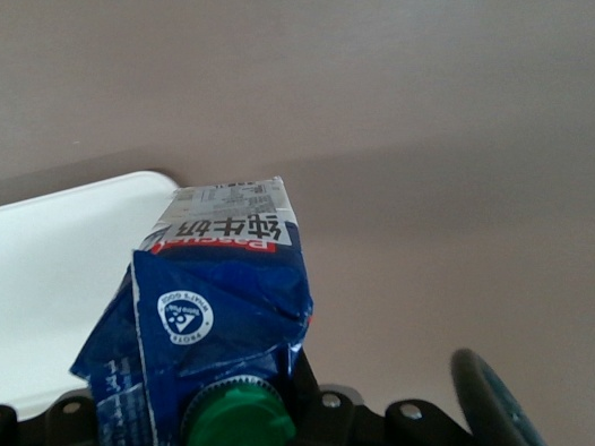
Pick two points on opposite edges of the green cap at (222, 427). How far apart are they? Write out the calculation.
Actual size ≈ 2.7 cm
Endpoints: (184, 427), (294, 427)
Apparent size = 294 - 184 = 110 px
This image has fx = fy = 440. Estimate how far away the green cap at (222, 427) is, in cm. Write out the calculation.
Depth = focal length · actual size / apparent size = 440 · 2.7 / 110 = 10.8 cm
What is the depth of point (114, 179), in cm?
39.8
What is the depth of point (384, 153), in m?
0.404
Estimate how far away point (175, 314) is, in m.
0.112
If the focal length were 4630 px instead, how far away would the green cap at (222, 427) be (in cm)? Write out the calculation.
Depth = focal length · actual size / apparent size = 4630 · 2.7 / 110 = 113.6 cm
